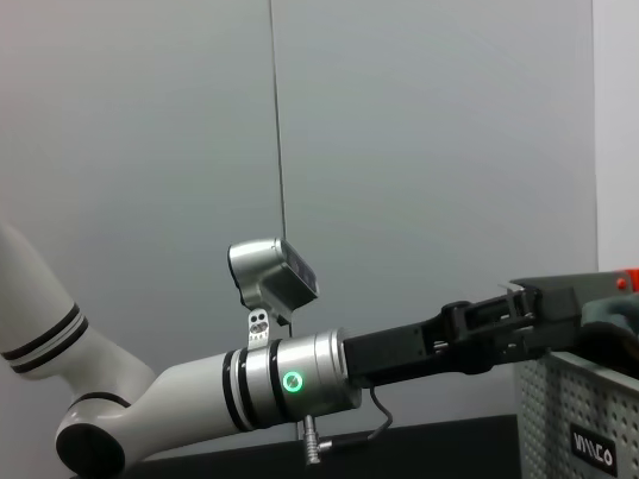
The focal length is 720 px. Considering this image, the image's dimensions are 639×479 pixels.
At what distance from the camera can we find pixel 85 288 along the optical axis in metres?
0.808

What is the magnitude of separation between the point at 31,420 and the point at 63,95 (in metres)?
0.360

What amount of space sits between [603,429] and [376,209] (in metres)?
0.461

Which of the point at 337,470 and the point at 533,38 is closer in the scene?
the point at 337,470

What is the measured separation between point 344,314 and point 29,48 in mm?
462

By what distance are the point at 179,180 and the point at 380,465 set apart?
0.381 metres

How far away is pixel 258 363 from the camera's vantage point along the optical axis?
477 millimetres

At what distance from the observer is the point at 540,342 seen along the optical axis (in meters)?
0.475

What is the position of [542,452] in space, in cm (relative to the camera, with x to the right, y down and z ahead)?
(16.2, 15.5, 53.1)

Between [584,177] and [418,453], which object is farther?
[584,177]

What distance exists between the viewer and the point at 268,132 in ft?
2.748

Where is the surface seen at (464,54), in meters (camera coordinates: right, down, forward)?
(0.174, -0.223, 0.868)

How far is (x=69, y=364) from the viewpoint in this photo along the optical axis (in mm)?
497

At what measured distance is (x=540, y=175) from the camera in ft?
2.894

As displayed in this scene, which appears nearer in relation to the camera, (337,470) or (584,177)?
(337,470)

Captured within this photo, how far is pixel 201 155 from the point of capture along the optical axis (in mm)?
827

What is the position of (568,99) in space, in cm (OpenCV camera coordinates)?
(30.3, -17.1, 88.4)

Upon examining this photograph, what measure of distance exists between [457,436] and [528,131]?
373mm

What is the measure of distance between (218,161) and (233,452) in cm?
32.9

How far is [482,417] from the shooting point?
2.738ft

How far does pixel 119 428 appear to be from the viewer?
49.0 cm
